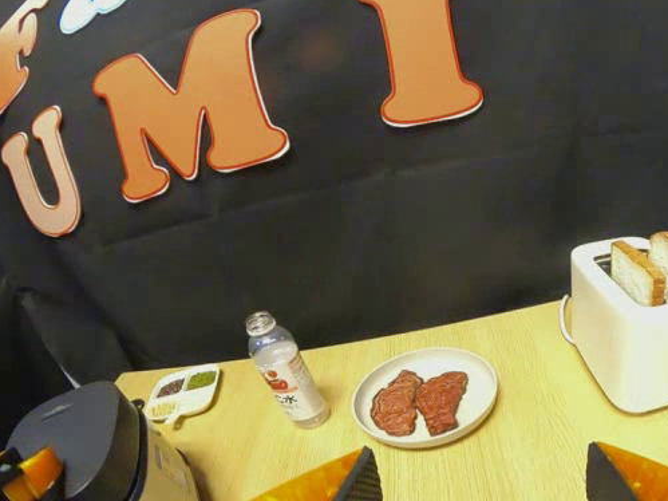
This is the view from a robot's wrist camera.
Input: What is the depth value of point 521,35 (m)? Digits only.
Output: 0.552
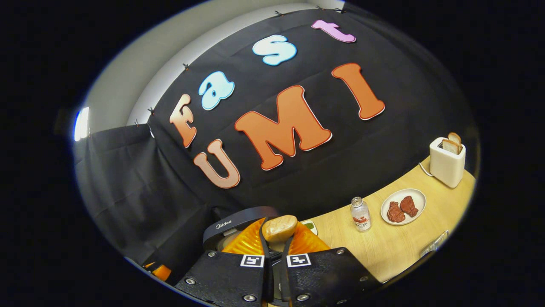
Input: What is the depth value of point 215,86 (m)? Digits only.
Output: 0.608
